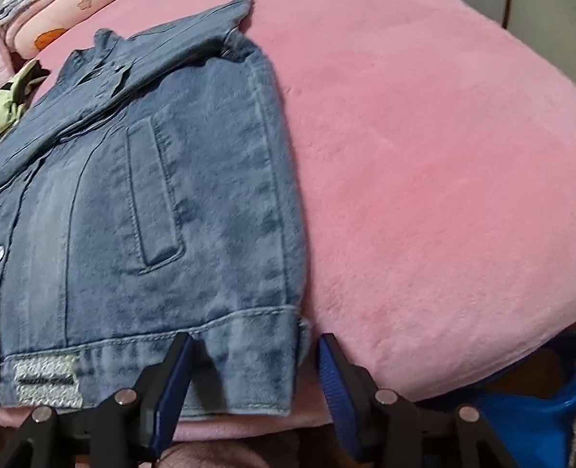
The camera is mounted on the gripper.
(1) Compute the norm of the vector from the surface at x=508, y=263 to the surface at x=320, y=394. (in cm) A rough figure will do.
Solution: The vector from the surface at x=508, y=263 to the surface at x=320, y=394 has a length of 10cm.
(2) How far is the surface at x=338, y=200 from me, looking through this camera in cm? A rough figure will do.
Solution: Judging by eye, the surface at x=338, y=200 is 14cm from the camera.
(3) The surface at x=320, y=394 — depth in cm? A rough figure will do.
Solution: The distance from the camera to the surface at x=320, y=394 is 11cm.
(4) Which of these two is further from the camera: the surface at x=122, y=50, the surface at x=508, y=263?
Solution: Between the surface at x=122, y=50 and the surface at x=508, y=263, the object deeper in the scene is the surface at x=122, y=50.
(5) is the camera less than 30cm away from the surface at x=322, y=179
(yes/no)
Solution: yes
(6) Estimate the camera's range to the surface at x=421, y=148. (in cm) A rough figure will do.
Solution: From the viewpoint of this photo, the surface at x=421, y=148 is 14cm away.
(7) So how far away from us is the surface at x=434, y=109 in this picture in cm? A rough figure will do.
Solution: Along the camera's viewing axis, the surface at x=434, y=109 is 15cm out.
